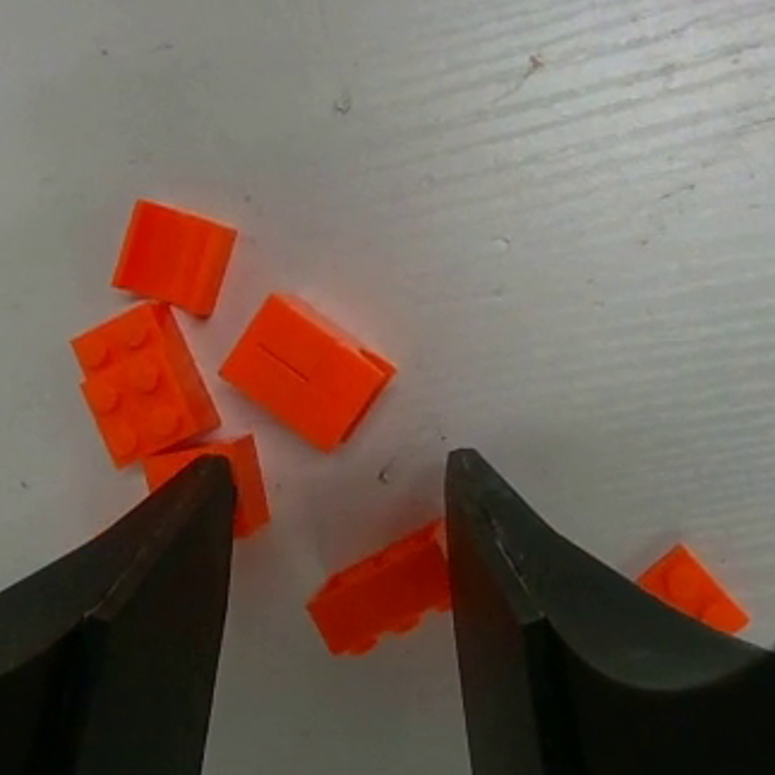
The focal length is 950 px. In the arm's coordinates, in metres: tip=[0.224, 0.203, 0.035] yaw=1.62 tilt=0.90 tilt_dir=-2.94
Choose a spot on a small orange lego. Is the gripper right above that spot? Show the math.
Small orange lego: at (296, 361)
Where the gripper would land: (359, 461)
Offset right in the image ≈ -0.006 m
Offset up in the image ≈ 0.017 m
Image right, in the arm's axes = (cos(yaw), sin(yaw)) = (cos(1.62), sin(1.62)) = (-0.049, 0.999)
Image up, in the arm's axes = (-sin(yaw), cos(yaw)) = (-0.999, -0.049)
Move = offset right × image right + offset up × image up = -0.006 × (-0.049, 0.999) + 0.017 × (-0.999, -0.049) = (-0.017, -0.007) m
Goal = tip + move = (0.224, 0.203) + (-0.017, -0.007) = (0.207, 0.196) m
Length of the move = √((-0.017)² + (-0.007)²) = 0.018 m
Lined up (within 0.02 m)? 0.018 < 0.02, so yes
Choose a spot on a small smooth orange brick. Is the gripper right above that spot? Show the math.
Small smooth orange brick: at (171, 260)
Where the gripper would land: (359, 461)
Offset right in the image ≈ -0.030 m
Offset up in the image ≈ 0.036 m
Image right, in the arm's axes = (cos(yaw), sin(yaw)) = (cos(1.62), sin(1.62)) = (-0.049, 0.999)
Image up, in the arm's axes = (-sin(yaw), cos(yaw)) = (-0.999, -0.049)
Move = offset right × image right + offset up × image up = -0.030 × (-0.049, 0.999) + 0.036 × (-0.999, -0.049) = (-0.034, -0.032) m
Goal = tip + move = (0.224, 0.203) + (-0.034, -0.032) = (0.190, 0.171) m
Length of the move = √((-0.034)² + (-0.032)²) = 0.047 m
Lined up (within 0.02 m)? 0.047 ≥ 0.02, so no
